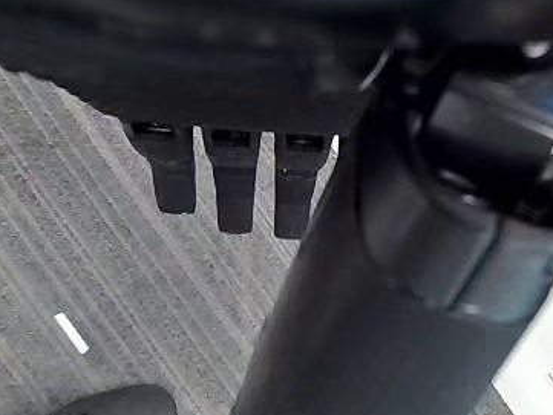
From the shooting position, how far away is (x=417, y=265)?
0.048 meters

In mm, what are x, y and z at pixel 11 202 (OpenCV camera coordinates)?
(-296, -3, 548)

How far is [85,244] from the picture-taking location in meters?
0.560

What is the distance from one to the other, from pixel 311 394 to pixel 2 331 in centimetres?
54.4

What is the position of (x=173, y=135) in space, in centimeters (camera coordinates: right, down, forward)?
(-2.4, -1.7, 11.5)

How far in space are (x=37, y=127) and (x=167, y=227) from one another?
0.615 ft

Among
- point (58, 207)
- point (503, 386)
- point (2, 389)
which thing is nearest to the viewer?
point (2, 389)

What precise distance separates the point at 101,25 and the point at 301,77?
0.023 m

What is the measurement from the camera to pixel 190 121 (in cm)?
8.3

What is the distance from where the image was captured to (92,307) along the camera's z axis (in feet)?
1.777

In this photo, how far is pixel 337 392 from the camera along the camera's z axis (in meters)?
0.058

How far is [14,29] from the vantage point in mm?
56

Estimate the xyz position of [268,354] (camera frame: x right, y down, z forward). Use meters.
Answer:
(-0.001, 0.022, 0.067)

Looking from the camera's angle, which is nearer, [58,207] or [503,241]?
[503,241]

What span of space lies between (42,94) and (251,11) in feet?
2.040

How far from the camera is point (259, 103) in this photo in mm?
69

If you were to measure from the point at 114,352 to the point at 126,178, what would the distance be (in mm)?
213

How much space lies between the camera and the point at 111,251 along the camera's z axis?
0.566 metres

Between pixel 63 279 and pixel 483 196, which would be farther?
pixel 63 279

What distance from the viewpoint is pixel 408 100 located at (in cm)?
5.2

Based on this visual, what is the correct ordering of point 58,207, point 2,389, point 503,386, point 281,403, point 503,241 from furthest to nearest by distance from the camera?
point 503,386 → point 58,207 → point 2,389 → point 281,403 → point 503,241
